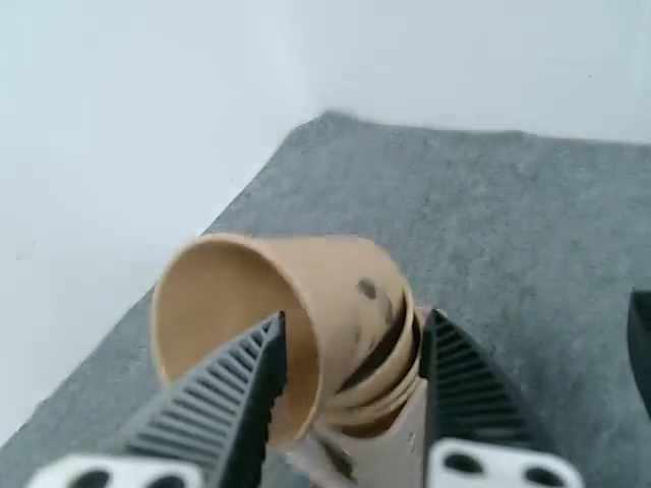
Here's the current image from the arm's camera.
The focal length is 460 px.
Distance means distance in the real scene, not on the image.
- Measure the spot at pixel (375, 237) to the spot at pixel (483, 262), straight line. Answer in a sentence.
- I get 10.8 centimeters.
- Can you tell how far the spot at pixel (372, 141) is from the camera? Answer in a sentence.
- It's roughly 57.6 centimeters from the lens.
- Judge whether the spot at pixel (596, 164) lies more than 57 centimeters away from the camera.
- No
